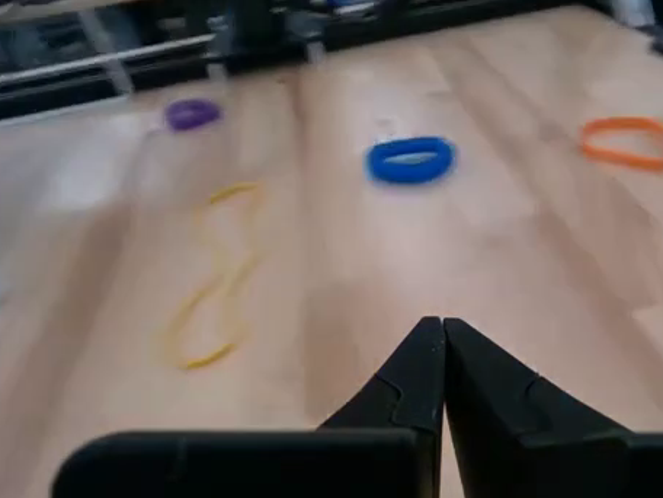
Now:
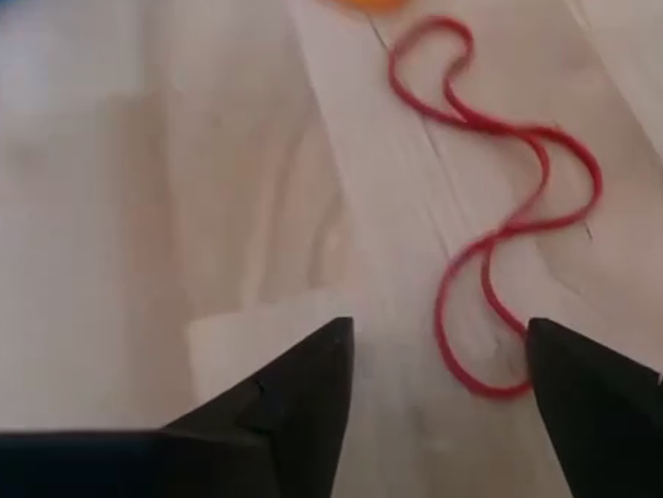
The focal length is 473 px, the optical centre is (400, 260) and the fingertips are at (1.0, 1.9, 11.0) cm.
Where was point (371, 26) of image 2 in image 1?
[662, 178]
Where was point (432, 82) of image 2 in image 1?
out of view
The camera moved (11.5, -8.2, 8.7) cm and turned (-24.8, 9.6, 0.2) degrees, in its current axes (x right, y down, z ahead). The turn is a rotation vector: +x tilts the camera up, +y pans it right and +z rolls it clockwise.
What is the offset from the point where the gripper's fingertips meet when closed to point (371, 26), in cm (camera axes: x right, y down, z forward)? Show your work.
In image 1: (662, 178)
Lens distortion: small
Without the rotation = (662, 178) rotated by (24.8, -9.6, -0.2) degrees = (602, -50)
Disparity in x = 602 - 371 = 231 px
Pixels from centre = 602 - 400 = 202 px
Depth = (focal length × move right - pixels from centre × move ahead) / disparity = (473 × 11.5 - 202 × 8.7) / 231 = (5439.5 - 1757.4) / 231 = 3682.1 / 231 = 15.9 cm
Right of the camera = (x - centre x) × depth / focal length = (371 - 400) × 15.9 / 473 = -1.0 cm
Down from the camera = (y - centre y) × depth / focal length = (26 - 260) × 15.9 / 473 = -7.9 cm
From the fingertips = (right, down, depth) - fingertips = (-1.0, -7.9, 15.9) - (1.0, 1.9, 11.0) = (-2.0, -9.8, 4.9) cm
Would the fingertips close on that exact spot? no
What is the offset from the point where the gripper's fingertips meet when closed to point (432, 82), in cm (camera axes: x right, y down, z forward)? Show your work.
In image 1: out of view, so can't triangulate
Estimated depth ≈ 14.5 cm
Right of the camera = (x - centre x) × depth / focal length = (432 - 400) × 14.5 / 473 = 1.0 cm
Down from the camera = (y - centre y) × depth / focal length = (82 - 260) × 14.5 / 473 = -5.5 cm
From the fingertips = (right, down, depth) - fingertips = (1.0, -5.5, 14.5) - (1.0, 1.9, 11.0) = (0.0, -7.4, 3.5) cm
Would the fingertips close on that exact spot? no
